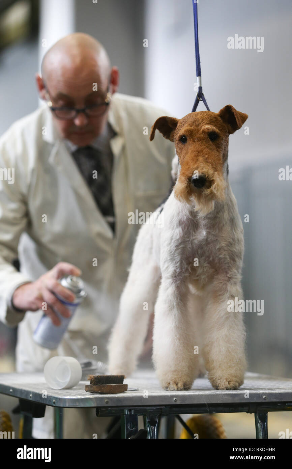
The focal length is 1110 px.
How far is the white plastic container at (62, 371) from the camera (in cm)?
204.9
